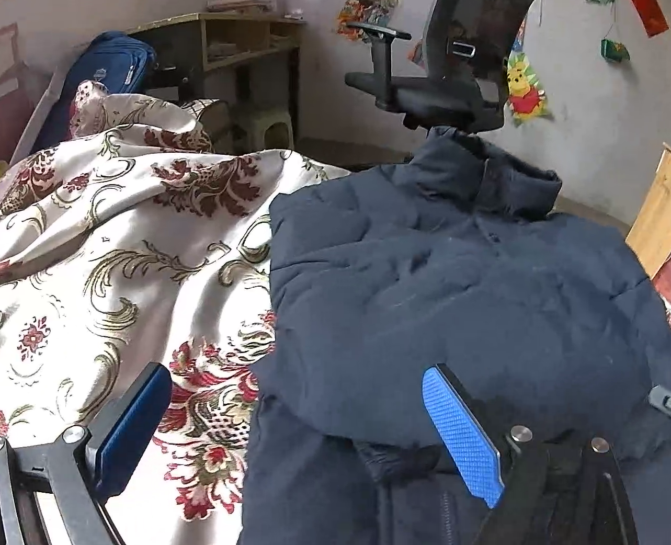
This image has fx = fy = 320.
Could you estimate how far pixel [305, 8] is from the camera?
128.7 cm.
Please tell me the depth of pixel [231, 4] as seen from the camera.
100.6 cm.
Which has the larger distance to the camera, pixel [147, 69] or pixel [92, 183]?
Pixel [147, 69].
